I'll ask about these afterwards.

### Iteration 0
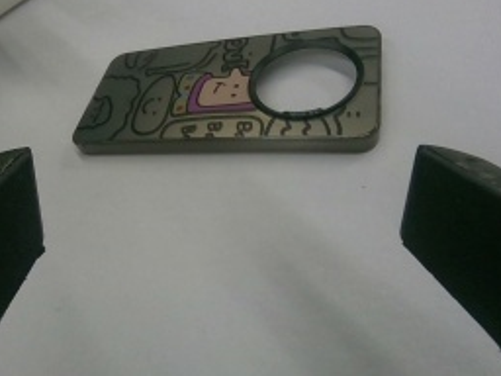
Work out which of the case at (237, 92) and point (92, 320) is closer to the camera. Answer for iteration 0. point (92, 320)
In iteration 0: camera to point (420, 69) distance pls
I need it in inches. about 8.6 inches

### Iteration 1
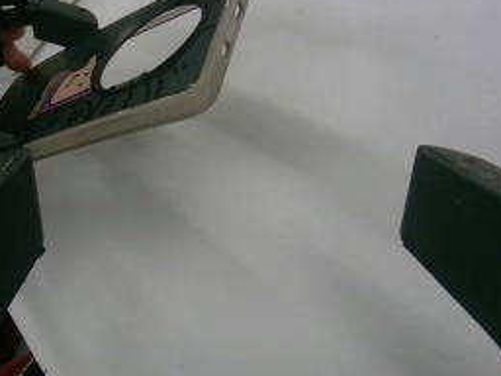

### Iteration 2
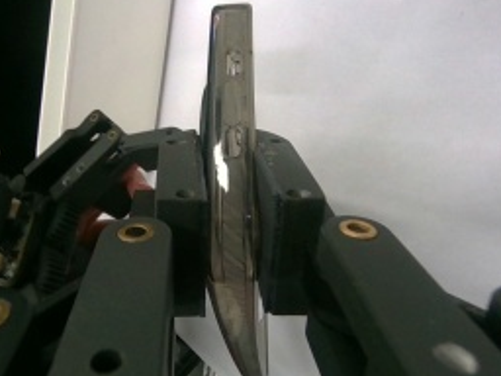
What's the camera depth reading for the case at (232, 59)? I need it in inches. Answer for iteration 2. about 4.1 inches
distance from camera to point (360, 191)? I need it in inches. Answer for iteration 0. about 7.3 inches
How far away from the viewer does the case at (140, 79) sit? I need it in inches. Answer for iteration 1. about 5.8 inches
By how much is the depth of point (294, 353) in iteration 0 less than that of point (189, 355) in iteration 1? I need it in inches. 1.5 inches
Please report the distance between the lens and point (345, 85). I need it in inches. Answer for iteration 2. about 9.1 inches
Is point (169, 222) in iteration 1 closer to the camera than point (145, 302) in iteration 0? nope
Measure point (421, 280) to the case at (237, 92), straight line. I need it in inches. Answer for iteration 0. about 4.8 inches
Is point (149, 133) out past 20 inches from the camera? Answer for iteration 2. nope
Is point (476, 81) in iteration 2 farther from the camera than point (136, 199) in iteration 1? nope
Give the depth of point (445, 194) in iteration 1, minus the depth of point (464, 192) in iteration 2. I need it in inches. -3.5 inches
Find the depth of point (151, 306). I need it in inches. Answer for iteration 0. about 6.8 inches
